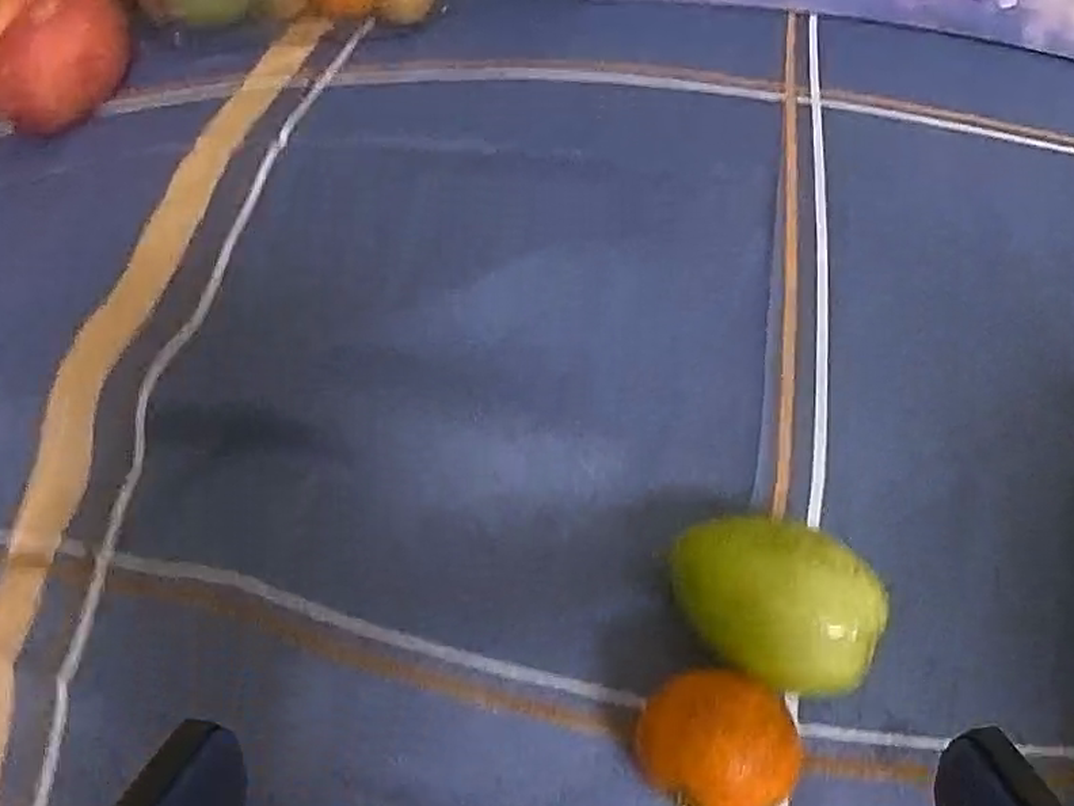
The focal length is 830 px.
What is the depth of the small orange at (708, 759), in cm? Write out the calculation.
Physical span ≈ 3.0 cm
Edges: (674, 799), (770, 688)
Span in the image = √((770 − 674)² + (799 − 688)²) = 147 px
Depth = focal length × physical span / span in the image = 830 × 3.0 / 147 = 16.9 cm
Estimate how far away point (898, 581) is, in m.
0.20
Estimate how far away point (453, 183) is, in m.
0.27
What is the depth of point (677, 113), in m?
0.28
